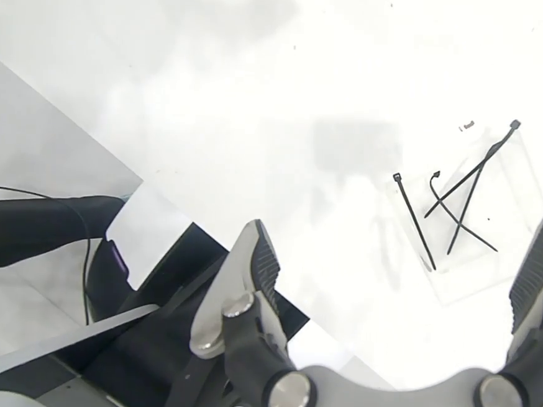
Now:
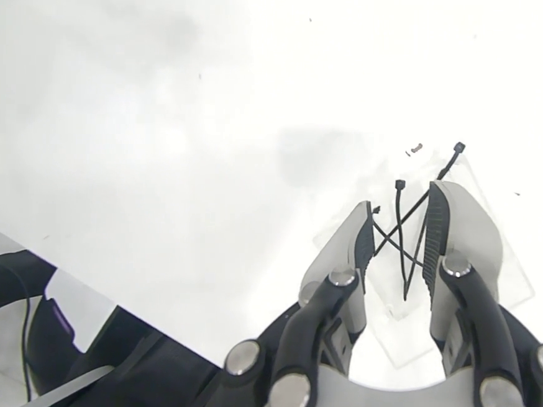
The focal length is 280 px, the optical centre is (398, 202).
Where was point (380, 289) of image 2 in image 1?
[431, 245]
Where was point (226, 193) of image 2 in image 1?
[306, 149]
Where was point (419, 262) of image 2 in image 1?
[464, 226]
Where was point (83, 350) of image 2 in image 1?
[135, 288]
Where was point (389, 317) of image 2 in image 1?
[433, 271]
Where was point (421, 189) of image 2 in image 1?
[471, 164]
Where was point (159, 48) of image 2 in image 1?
[267, 20]
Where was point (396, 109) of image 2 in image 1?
[458, 88]
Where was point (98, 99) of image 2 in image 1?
[213, 60]
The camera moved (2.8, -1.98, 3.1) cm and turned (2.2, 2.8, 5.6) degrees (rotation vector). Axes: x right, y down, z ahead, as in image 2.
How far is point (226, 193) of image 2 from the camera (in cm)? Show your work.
In image 1: (306, 149)
Lens distortion: small
With the camera's turn undone = (306, 149) rotated by (-2.2, -2.8, -5.6) degrees = (287, 169)
Parallax in x = 287 - 226 = 61 px
Pixels from centre = 287 - 398 = -111 px
Depth = (focal length × move right - pixels from centre × move ahead) / parallax = (280 × 2.8 - (-111) × 3.1) / 61 = (784 - (-344.1)) / 61 = 1128.1 / 61 = 18.5 cm
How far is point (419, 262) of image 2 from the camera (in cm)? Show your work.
In image 1: (464, 226)
Lens distortion: small
With the camera's turn undone = (464, 226) rotated by (-2.2, -2.8, -5.6) degrees = (452, 231)
Parallax in x = 452 - 419 = 33 px
Pixels from centre = 452 - 398 = 54 px
Depth = (focal length × move right - pixels from centre × move ahead) / parallax = (280 × 2.8 - 54 × 3.1) / 33 = (784 - 167.4) / 33 = 616.6 / 33 = 18.7 cm
